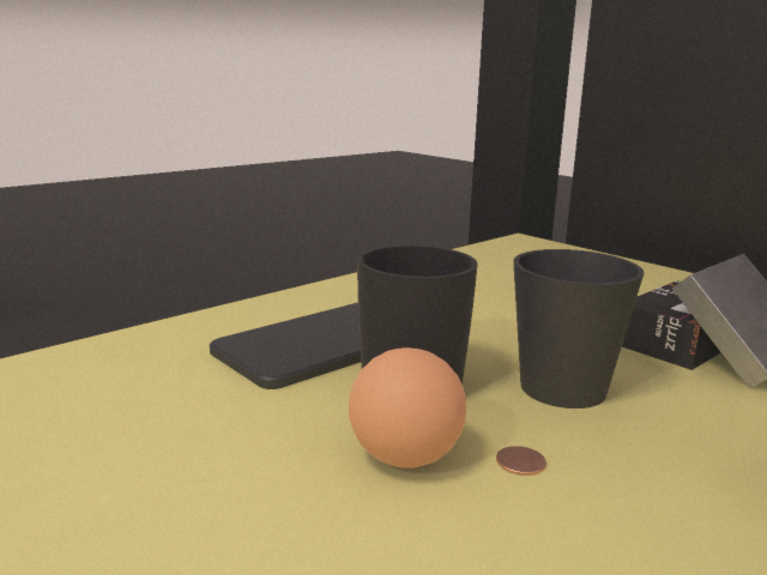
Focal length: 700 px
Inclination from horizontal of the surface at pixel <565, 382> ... 82°
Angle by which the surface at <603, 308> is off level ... 82°
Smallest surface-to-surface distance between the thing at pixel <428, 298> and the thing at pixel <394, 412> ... 2 centimetres
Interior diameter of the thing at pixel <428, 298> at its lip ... 6 centimetres
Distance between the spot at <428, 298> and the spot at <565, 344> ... 8 centimetres
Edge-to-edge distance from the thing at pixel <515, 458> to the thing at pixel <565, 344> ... 5 centimetres
